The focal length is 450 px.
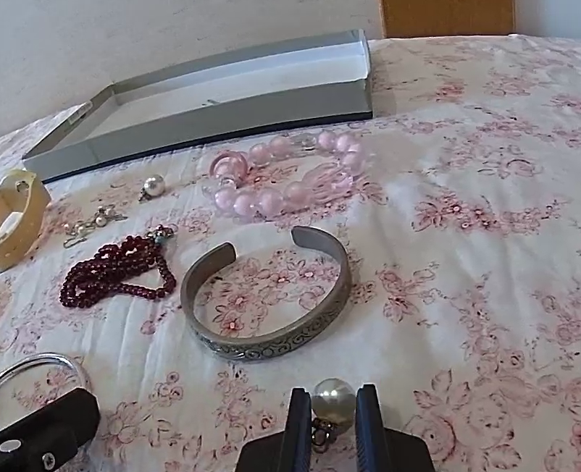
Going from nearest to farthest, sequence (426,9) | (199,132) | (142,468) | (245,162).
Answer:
(142,468) → (245,162) → (199,132) → (426,9)

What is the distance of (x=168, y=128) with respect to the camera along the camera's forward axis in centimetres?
30.9

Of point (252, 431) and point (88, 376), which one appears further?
point (88, 376)

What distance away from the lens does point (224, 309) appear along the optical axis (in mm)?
174

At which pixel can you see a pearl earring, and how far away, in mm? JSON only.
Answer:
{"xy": [332, 397], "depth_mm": 123}

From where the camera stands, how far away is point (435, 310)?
14.9cm

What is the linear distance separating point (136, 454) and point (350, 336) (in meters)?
0.084

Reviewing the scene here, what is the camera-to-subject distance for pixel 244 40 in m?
0.535

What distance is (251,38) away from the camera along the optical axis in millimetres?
533

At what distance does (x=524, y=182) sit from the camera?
20.0 cm

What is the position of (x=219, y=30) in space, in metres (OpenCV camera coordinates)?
(-0.095, -0.267, 0.529)

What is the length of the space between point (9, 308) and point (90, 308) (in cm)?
6.8

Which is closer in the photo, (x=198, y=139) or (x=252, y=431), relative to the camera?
(x=252, y=431)

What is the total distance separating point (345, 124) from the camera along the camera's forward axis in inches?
11.49

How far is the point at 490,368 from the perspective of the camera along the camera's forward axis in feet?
0.407

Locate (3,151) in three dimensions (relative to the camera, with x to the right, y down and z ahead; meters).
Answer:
(-0.401, -0.128, 0.525)

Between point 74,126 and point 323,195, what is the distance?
1.066 ft

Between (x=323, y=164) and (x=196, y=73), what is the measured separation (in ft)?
0.944
